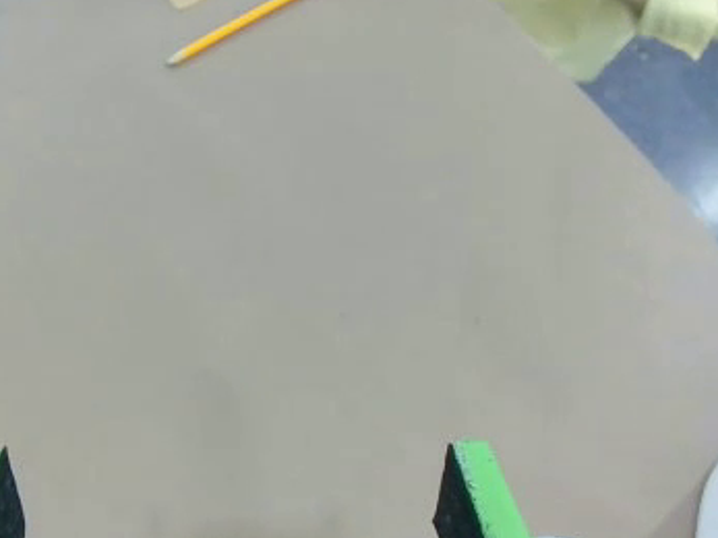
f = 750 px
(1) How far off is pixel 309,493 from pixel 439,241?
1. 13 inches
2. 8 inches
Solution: 2
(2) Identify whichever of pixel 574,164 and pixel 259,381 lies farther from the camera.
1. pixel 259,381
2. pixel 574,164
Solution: 2
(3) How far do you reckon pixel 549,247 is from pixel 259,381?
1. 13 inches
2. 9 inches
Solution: 2
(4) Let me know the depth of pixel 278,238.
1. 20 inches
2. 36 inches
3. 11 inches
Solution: 1
